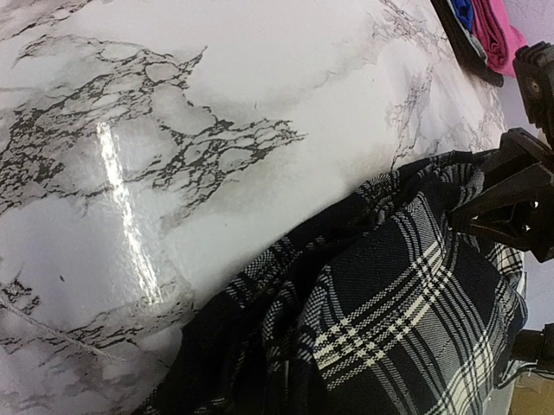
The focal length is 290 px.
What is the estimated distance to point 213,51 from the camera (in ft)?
0.343

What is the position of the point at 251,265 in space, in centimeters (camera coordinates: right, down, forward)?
(-1.2, 2.0, 10.8)

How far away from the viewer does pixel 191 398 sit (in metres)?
0.084

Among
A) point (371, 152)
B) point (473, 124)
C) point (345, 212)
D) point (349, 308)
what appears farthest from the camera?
point (473, 124)

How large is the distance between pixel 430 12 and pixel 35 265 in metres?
0.410

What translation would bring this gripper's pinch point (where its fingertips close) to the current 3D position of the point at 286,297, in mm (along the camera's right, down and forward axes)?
(1, -22, 10)

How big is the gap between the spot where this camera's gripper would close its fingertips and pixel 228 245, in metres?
0.048

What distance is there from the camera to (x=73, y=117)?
0.074 m

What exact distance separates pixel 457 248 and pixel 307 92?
0.141 metres

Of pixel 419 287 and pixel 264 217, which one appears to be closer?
pixel 264 217

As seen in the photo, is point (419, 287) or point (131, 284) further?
point (419, 287)

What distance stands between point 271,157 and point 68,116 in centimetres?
7.9

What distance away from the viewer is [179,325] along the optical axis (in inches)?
3.62

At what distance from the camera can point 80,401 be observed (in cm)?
6.8

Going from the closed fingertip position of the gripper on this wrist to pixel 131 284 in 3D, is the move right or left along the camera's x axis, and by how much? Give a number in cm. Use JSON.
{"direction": "left", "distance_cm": 5.0}

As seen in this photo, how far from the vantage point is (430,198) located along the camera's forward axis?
166 millimetres

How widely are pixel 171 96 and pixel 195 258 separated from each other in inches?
2.31

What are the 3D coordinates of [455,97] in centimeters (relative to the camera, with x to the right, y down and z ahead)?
(18.6, -12.5, 25.9)

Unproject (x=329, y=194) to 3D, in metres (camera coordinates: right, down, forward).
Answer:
(0.022, -0.009, 0.136)

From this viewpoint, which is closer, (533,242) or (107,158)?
(107,158)

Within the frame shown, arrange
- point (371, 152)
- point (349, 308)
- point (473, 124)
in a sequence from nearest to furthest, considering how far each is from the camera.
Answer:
1. point (349, 308)
2. point (371, 152)
3. point (473, 124)

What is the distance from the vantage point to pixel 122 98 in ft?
0.276

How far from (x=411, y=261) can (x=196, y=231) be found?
0.354ft

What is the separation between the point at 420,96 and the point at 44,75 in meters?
0.239

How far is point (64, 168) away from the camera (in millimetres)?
73

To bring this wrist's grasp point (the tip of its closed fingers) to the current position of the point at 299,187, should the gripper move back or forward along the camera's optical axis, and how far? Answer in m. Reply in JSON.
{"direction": "forward", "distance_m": 0.033}

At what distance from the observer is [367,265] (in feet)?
0.404
